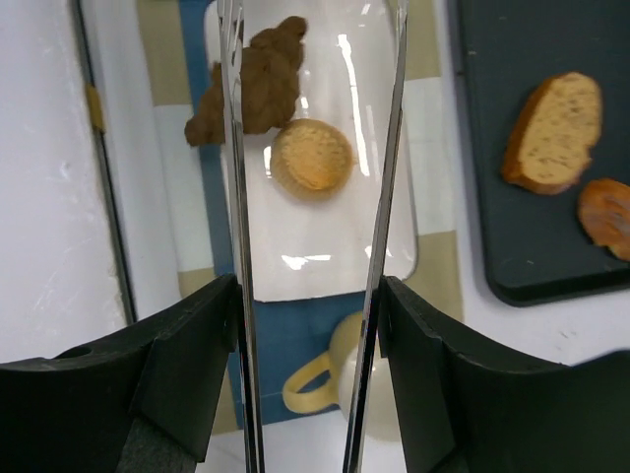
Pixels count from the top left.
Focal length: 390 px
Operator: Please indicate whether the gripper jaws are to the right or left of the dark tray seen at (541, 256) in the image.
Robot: left
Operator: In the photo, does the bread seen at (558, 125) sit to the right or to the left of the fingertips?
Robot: right
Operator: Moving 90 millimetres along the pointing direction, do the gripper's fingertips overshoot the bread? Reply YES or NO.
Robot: NO
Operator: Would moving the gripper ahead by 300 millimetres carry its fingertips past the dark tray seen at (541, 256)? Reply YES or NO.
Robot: YES
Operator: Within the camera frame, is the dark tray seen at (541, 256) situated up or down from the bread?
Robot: down
